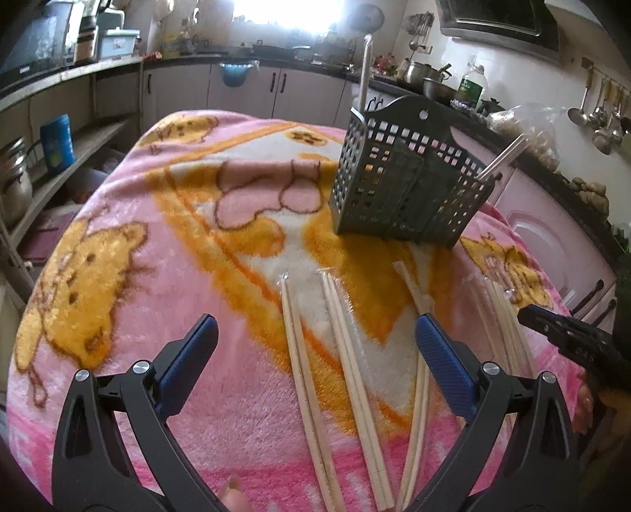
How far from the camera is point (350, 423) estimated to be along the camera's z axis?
12.7 centimetres

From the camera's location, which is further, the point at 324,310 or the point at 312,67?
the point at 312,67

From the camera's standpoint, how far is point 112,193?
223 mm

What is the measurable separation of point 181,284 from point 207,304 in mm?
30

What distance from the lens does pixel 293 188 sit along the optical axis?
31.0 centimetres

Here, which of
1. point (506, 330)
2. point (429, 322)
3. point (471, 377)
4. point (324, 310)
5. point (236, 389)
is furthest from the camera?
point (506, 330)

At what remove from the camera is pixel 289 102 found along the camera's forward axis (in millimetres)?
1284

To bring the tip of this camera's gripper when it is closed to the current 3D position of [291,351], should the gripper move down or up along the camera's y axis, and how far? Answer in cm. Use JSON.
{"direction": "down", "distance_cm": 3.4}

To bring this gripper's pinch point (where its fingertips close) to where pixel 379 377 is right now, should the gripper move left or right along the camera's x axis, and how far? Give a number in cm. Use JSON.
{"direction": "right", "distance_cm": 4.7}

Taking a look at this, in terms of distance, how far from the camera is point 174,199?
24.4 cm

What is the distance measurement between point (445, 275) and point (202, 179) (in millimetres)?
317

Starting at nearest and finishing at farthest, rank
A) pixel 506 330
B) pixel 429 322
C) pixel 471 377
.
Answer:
pixel 471 377, pixel 429 322, pixel 506 330

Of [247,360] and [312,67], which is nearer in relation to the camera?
[247,360]

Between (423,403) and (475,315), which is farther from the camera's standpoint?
(475,315)

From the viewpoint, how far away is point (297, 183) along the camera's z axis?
320 mm

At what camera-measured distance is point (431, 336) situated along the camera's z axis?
0.092 meters

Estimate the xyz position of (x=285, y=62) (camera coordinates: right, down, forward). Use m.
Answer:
(-0.172, -1.094, 1.094)

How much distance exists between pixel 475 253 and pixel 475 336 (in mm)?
161

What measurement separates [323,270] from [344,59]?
6.558ft

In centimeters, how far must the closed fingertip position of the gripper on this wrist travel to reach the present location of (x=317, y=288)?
7.1

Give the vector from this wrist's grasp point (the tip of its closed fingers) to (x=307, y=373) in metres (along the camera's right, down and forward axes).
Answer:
(-0.005, 0.047, 0.016)

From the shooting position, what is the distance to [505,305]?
0.238 m

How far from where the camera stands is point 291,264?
8.48 inches

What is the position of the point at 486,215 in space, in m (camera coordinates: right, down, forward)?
(0.370, -0.078, 0.430)

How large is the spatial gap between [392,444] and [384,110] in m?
0.310

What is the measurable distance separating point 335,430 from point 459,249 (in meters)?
0.290

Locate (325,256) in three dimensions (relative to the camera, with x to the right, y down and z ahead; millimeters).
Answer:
(10, 6, 231)
